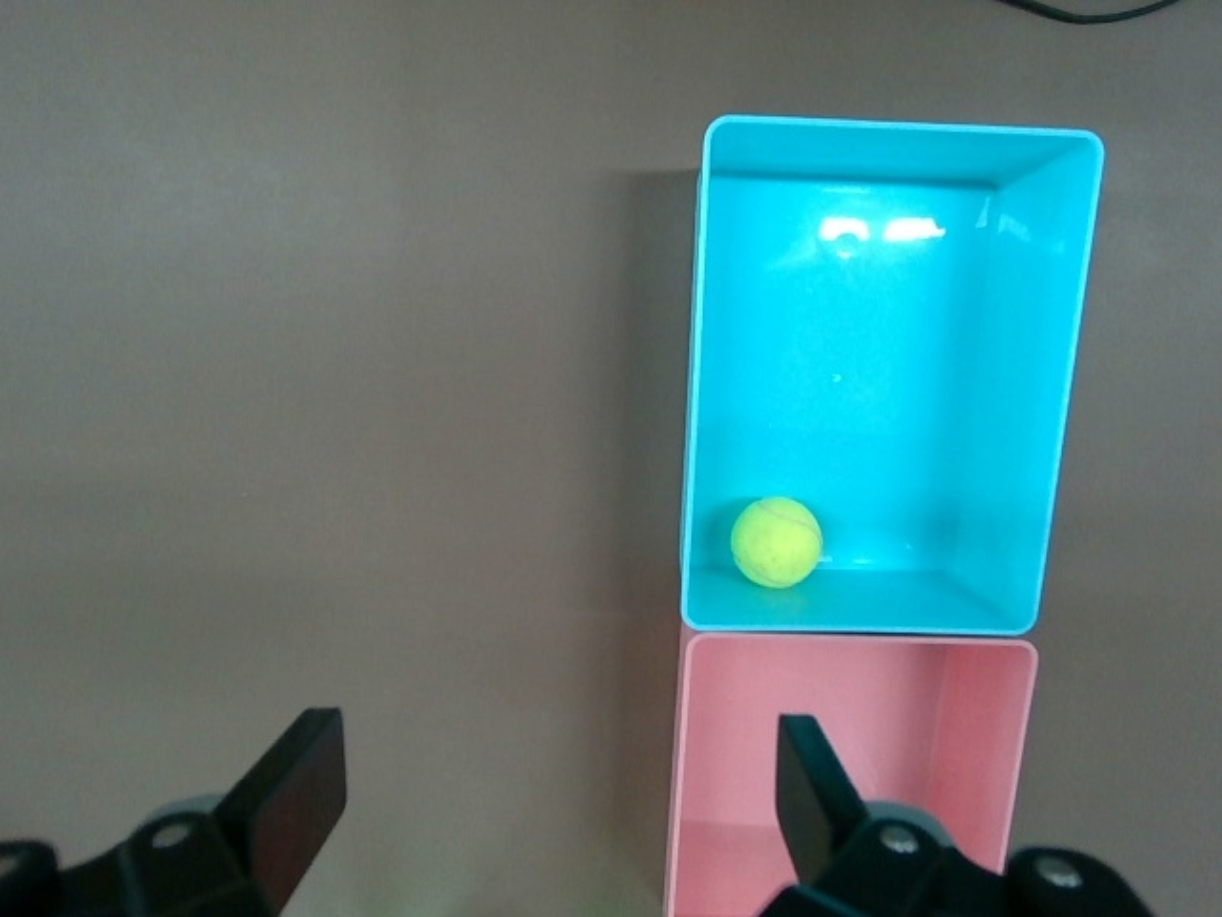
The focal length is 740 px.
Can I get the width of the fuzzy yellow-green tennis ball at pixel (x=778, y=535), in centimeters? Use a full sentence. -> A grasp on the fuzzy yellow-green tennis ball at pixel (x=778, y=535) requires a jaw opening of about 6.5 cm.
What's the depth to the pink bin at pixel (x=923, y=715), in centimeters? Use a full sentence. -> The pink bin at pixel (x=923, y=715) appears at a camera distance of 60.7 cm.
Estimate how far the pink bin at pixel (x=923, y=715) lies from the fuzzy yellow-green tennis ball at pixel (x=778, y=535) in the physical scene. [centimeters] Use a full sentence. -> Going straight from the fuzzy yellow-green tennis ball at pixel (x=778, y=535) to the pink bin at pixel (x=923, y=715) covers 22.1 cm.
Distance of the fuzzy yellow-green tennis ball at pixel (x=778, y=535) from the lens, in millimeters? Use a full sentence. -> The camera sees the fuzzy yellow-green tennis ball at pixel (x=778, y=535) at a depth of 533 mm.
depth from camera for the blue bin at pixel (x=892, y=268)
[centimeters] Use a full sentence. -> The blue bin at pixel (x=892, y=268) sits 54.5 cm from the camera.
